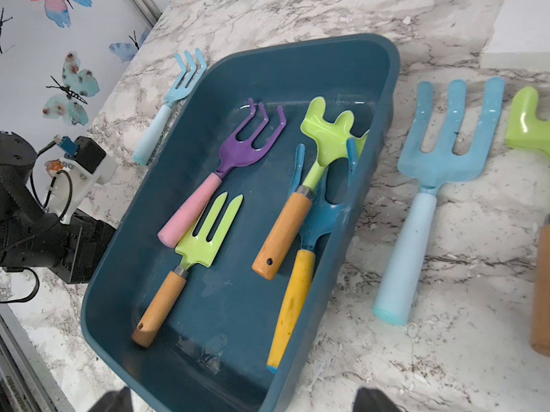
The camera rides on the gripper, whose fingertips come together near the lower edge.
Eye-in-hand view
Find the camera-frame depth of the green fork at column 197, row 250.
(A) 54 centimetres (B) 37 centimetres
B
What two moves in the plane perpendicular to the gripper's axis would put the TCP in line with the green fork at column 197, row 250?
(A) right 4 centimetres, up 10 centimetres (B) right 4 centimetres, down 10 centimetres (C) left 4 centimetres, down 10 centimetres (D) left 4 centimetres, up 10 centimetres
C
